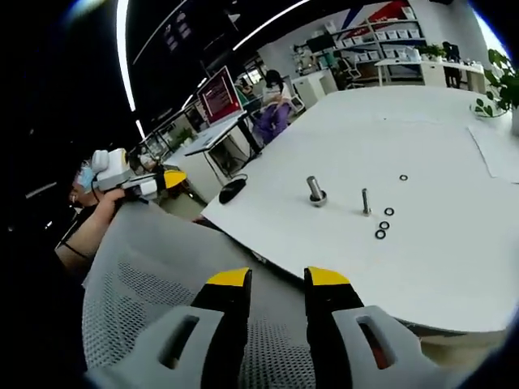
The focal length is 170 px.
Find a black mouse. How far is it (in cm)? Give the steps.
Location: (231, 190)
Endpoints: (220, 201), (242, 178)
Span in pixels = sqrt((242 - 220)^2 + (201 - 178)^2) = 32 px
Physical span: about 10.9 cm
Distance = focal length * physical span / span in pixels = 170 * 10.9 / 32 = 57.9 cm
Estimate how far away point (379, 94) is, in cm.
68.6
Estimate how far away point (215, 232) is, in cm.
43.7
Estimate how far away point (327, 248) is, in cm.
27.7
